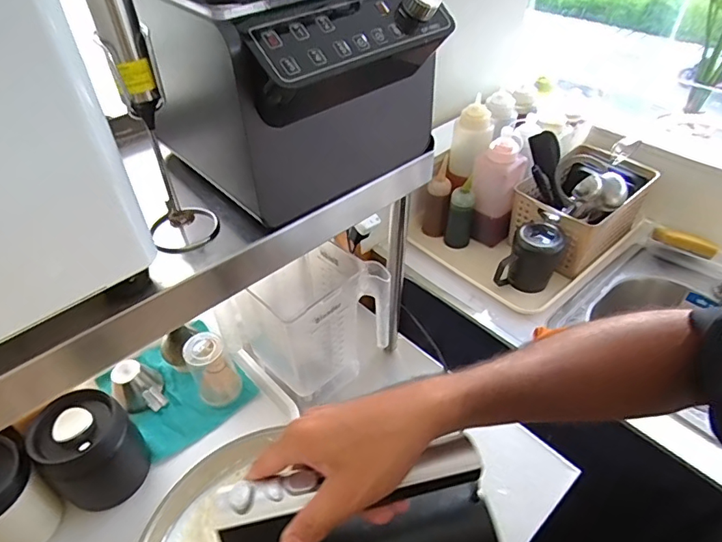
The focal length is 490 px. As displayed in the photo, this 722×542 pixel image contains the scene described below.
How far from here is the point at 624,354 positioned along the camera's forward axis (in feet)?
1.161

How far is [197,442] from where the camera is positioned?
2.213 feet

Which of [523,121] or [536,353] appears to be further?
[523,121]

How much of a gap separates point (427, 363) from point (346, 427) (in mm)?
489

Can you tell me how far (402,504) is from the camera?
346 mm

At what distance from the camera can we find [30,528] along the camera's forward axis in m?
0.564

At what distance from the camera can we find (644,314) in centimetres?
37.6

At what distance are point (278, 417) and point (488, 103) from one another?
0.705 metres

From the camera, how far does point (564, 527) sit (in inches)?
29.86

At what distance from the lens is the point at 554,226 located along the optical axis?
89.9 cm

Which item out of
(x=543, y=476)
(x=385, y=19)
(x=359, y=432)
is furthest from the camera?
(x=543, y=476)

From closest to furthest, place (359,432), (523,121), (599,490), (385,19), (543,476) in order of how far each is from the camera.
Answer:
1. (359,432)
2. (385,19)
3. (543,476)
4. (599,490)
5. (523,121)

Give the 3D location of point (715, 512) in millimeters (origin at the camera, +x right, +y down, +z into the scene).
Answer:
(491, 335, 686)

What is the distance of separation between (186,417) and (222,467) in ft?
0.639

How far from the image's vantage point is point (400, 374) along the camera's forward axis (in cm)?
78.3

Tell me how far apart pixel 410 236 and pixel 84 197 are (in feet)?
2.425

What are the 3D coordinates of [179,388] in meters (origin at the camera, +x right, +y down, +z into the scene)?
(-0.270, 0.175, 0.735)

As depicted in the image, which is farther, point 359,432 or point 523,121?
point 523,121

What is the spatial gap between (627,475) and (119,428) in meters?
0.684

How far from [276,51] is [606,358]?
32.5cm

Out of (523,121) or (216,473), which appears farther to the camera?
(523,121)

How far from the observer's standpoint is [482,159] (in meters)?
0.918

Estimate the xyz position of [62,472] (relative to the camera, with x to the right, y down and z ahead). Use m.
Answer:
(-0.330, 0.223, 0.548)
